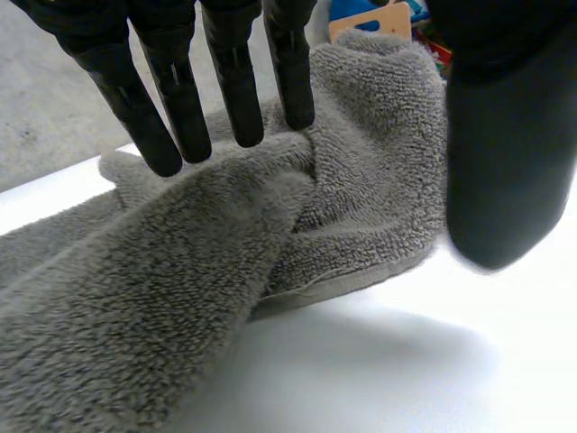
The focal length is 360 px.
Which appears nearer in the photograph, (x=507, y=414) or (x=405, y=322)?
(x=507, y=414)

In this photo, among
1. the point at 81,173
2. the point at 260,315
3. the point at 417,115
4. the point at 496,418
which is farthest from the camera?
the point at 81,173

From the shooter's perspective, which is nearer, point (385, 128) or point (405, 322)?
point (405, 322)

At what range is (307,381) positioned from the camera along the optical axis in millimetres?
122

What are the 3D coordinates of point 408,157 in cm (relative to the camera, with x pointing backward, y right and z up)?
(-18.3, 6.2, 3.2)

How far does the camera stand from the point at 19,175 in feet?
2.024

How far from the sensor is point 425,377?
0.113 metres

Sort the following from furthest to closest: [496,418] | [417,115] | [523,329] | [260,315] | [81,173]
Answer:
[81,173]
[417,115]
[260,315]
[523,329]
[496,418]

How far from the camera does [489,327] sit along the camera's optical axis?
0.123 metres

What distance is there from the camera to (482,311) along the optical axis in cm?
12.8

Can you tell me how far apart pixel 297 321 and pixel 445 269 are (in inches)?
2.62

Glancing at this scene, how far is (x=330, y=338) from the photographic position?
0.440 feet

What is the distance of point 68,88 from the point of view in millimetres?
659

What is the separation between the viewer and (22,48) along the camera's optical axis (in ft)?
1.975

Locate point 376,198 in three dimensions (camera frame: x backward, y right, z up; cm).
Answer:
(-18.2, 4.5, 1.1)

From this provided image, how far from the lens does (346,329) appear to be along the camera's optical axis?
0.136 m

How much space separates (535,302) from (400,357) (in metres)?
0.054

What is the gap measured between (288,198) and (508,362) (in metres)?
0.110

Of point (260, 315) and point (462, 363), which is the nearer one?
point (462, 363)

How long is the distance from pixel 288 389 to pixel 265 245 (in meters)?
0.056

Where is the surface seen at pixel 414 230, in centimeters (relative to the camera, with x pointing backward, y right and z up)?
(-15.4, 5.4, -0.5)

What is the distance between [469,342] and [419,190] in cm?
7.1

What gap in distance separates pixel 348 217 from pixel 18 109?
681mm
